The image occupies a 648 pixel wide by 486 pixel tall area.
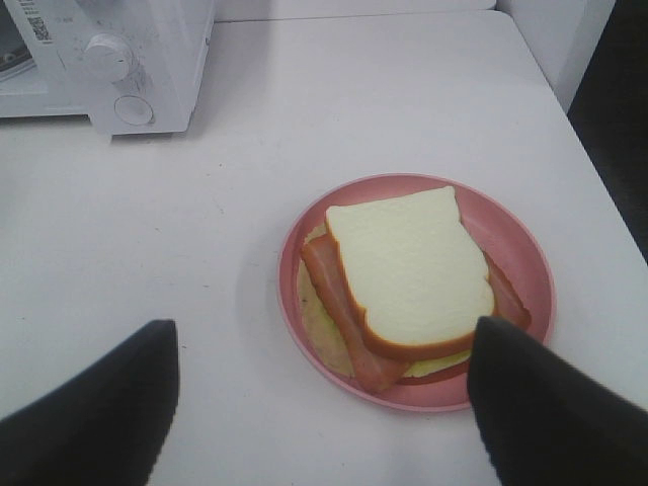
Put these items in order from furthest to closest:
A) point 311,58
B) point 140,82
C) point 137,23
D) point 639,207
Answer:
point 639,207
point 311,58
point 140,82
point 137,23

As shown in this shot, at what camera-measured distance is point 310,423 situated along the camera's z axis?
0.35 m

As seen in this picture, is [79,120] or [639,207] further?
[639,207]

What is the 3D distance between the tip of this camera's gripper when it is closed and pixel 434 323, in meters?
0.23

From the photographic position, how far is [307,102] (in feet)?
1.89

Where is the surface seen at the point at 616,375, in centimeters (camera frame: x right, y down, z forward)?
(20.7, 10.7, 36.3)

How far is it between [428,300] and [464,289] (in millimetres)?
26

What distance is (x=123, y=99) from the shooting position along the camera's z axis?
0.49 metres

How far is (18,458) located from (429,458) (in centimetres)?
31.1

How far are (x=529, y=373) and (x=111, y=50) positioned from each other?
437mm

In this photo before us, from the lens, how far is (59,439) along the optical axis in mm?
70

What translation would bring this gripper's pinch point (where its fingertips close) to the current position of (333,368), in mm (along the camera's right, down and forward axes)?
(7, 72, 242)

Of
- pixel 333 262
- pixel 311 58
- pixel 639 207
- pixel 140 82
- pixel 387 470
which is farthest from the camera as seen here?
pixel 639 207

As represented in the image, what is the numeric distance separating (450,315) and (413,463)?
0.10 meters

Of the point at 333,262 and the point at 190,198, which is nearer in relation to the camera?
the point at 333,262

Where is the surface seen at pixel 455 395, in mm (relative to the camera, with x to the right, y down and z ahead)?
(90, 118, 349)

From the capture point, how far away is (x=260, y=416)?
35.0 cm

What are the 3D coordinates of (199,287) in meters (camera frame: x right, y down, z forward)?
(-0.103, 0.052, 0.419)

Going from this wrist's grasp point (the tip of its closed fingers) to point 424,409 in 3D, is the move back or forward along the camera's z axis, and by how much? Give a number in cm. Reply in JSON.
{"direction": "forward", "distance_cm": 20.4}

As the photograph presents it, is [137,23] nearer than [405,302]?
No

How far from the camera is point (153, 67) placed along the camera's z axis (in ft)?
1.51

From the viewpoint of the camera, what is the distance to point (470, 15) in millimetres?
690

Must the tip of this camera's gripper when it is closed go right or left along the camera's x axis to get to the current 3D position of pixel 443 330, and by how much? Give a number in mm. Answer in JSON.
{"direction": "right", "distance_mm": 79}

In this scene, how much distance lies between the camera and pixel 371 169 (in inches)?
19.79

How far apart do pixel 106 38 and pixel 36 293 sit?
22.0 cm

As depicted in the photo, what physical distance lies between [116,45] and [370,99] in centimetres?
27.0

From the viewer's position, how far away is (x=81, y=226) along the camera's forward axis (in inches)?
18.37
